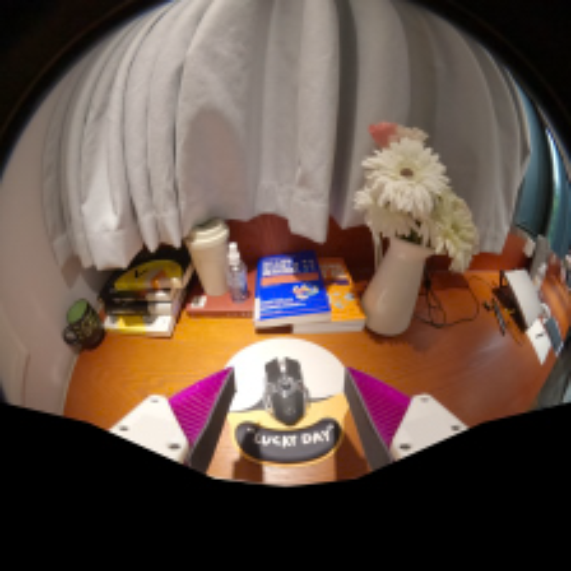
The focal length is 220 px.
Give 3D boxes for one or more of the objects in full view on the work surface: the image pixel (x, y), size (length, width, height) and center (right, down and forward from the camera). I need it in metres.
mouse pad: [289, 406], [0.236, 0.200, 0.044], [0.004, 0.173, 0.327] m

